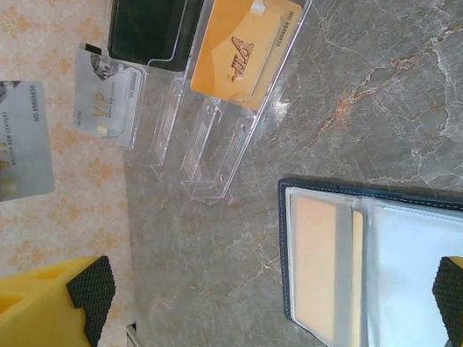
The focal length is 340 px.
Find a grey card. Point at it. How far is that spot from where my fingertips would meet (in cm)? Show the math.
Where the fingertips would meet: at (273, 272), depth ≈ 9.3 cm
Grey card: at (18, 131), depth ≈ 22.4 cm
Ahead = object depth - fingertip depth = 22.4 - 9.3 = 13.1 cm
Right of the fingertips ≈ -16.8 cm
Down from the fingertips ≈ -4.3 cm
Distance = √(ahead² + right² + down²) = √(13.1² + (-16.8)² + (-4.3)²) = 21.7 cm
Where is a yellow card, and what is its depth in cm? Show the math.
Position in the image: (252, 24)
Opposite edges: (206, 31), (282, 56)
Size in pixels = √((282 - 206)² + (56 - 31)²) = 80 px
Actual size ≈ 5.4 cm
Depth = focal length · actual size / size in pixels = 340 · 5.4 / 80 = 23.0 cm
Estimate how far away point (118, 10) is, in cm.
23.7
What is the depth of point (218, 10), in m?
0.22
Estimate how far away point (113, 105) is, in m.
0.30
